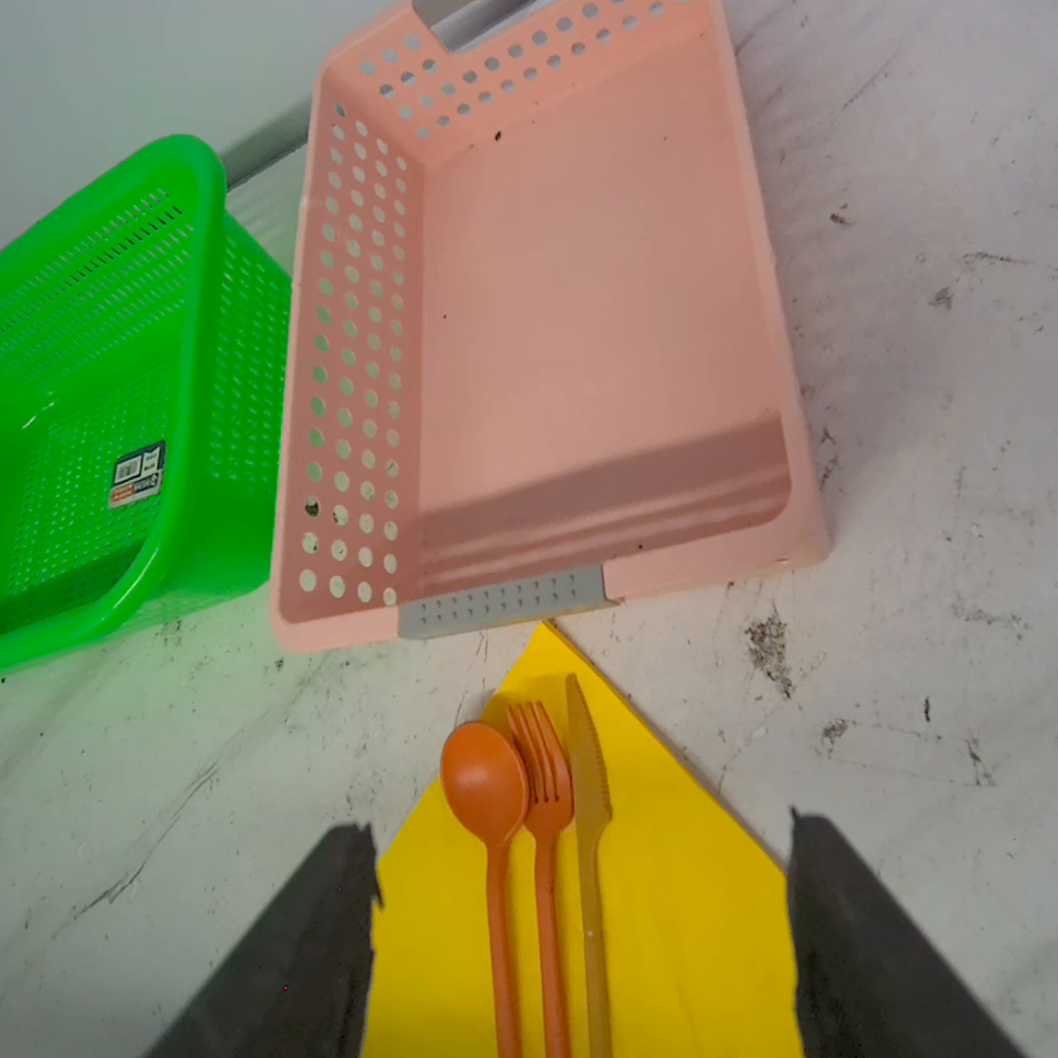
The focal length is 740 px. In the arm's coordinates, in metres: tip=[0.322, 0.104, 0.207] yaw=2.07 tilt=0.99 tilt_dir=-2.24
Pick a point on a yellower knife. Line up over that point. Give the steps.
Yellower knife: pixel (585, 750)
Spot straight below the gripper: (850, 805)
Offset right in the image ≈ -0.096 m
Offset up in the image ≈ 0.018 m
Image right, in the arm's axes = (cos(yaw), sin(yaw)) = (cos(2.07), sin(2.07)) = (-0.479, 0.878)
Image up, in the arm's axes = (-sin(yaw), cos(yaw)) = (-0.878, -0.479)
Move = offset right · image right + offset up · image up = -0.096 · (-0.479, 0.878) + 0.018 · (-0.878, -0.479) = (0.030, -0.093) m
Goal = tip + move = (0.322, 0.104) + (0.030, -0.093) = (0.352, 0.011) m
Distance to move = √(0.030² + (-0.093)²) = 0.098 m
Lined up before moving (within 0.02 m)? 0.098 ≥ 0.02, so no
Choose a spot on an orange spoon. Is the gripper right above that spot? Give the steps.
Orange spoon: pixel (483, 769)
Spot straight below the gripper: (850, 805)
Offset right in the image ≈ -0.133 m
Offset up in the image ≈ 0.012 m
Image right, in the arm's axes = (cos(yaw), sin(yaw)) = (cos(2.07), sin(2.07)) = (-0.479, 0.878)
Image up, in the arm's axes = (-sin(yaw), cos(yaw)) = (-0.878, -0.479)
Move = offset right · image right + offset up · image up = -0.133 · (-0.479, 0.878) + 0.012 · (-0.878, -0.479) = (0.053, -0.123) m
Goal = tip + move = (0.322, 0.104) + (0.053, -0.123) = (0.375, -0.019) m
Distance to move = √(0.053² + (-0.123)²) = 0.134 m
Lined up (within 0.02 m)? 0.134 ≥ 0.02, so no
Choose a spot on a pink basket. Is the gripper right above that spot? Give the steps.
Pink basket: pixel (549, 432)
Spot straight below the gripper: (850, 805)
Offset right in the image ≈ -0.112 m
Offset up in the image ≈ 0.149 m
Image right, in the arm's axes = (cos(yaw), sin(yaw)) = (cos(2.07), sin(2.07)) = (-0.479, 0.878)
Image up, in the arm's axes = (-sin(yaw), cos(yaw)) = (-0.878, -0.479)
Move = offset right · image right + offset up · image up = -0.112 · (-0.479, 0.878) + 0.149 · (-0.878, -0.479) = (-0.077, -0.170) m
Goal = tip + move = (0.322, 0.104) + (-0.077, -0.170) = (0.245, -0.066) m
Distance to move = √((-0.077)² + (-0.170)²) = 0.187 m
Lined up (within 0.02 m)? 0.187 ≥ 0.02, so no
